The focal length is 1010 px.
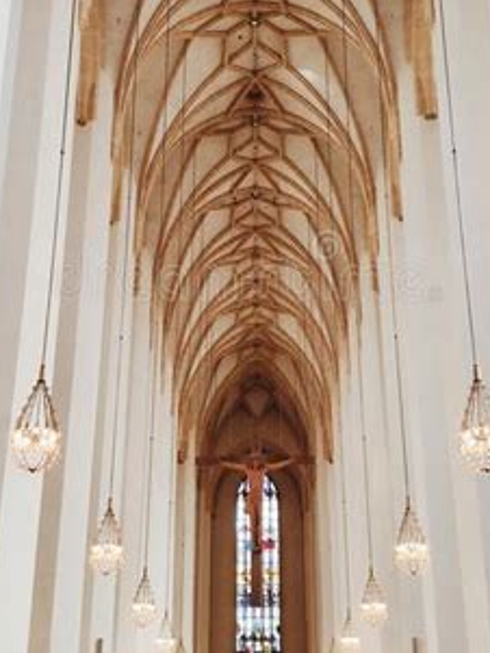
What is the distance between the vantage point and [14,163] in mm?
11552

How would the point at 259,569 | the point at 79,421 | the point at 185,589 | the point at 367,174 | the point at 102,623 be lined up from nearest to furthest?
the point at 79,421 < the point at 102,623 < the point at 367,174 < the point at 185,589 < the point at 259,569

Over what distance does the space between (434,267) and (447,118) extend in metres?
2.14

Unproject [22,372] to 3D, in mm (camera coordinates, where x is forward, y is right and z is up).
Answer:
(10900, -2395, -483)

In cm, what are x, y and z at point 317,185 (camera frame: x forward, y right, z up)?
(2380, 173, 337)

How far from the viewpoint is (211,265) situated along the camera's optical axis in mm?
27748

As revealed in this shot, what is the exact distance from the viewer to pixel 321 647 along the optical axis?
33166 millimetres

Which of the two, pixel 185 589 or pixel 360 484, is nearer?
pixel 360 484

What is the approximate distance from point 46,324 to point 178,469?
20.5 metres

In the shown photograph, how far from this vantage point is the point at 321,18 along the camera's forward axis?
18535 mm

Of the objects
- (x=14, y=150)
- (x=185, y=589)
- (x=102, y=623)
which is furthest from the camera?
(x=185, y=589)

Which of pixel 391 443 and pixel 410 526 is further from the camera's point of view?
pixel 391 443

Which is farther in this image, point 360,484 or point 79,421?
point 360,484

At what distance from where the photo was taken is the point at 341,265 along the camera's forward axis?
81.3 ft

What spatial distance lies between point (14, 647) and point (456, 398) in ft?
20.3

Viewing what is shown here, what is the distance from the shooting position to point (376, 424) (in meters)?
20.6

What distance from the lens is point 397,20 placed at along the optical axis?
1694 cm

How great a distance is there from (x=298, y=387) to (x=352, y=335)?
11.5 m

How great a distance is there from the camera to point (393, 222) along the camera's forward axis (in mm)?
18317

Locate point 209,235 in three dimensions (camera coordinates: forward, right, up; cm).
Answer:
(2642, -94, 241)

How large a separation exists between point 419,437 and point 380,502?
5771 mm

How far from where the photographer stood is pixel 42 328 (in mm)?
11583

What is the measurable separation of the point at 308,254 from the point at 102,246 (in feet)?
37.0
